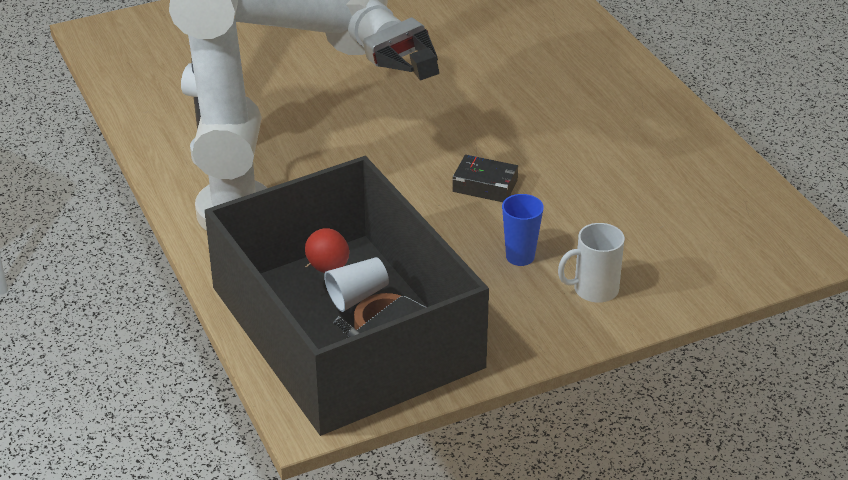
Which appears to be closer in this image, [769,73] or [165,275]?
[165,275]

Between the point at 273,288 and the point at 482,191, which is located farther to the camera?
the point at 482,191

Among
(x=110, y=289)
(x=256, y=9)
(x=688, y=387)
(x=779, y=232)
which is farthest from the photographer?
(x=110, y=289)

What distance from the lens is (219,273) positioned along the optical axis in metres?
2.60

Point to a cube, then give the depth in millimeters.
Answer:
(424, 64), 2579 millimeters

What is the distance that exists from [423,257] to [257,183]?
16.65 inches

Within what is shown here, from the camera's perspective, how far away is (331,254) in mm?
2546

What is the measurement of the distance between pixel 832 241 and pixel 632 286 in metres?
0.39

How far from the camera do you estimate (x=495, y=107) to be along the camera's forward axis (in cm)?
308.2

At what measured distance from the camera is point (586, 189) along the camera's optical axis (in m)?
2.88

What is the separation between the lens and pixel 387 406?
2437 mm

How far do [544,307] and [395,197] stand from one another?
0.31m

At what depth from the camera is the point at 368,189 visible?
2.68 m

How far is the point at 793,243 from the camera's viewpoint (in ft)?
9.04

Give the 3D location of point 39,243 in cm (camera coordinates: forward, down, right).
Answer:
(376.3, 0.8, -92.8)

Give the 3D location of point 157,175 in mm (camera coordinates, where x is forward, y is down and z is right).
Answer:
(2908, -120, -497)

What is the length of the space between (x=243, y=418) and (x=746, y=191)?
1169mm

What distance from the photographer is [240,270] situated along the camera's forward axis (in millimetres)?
2484
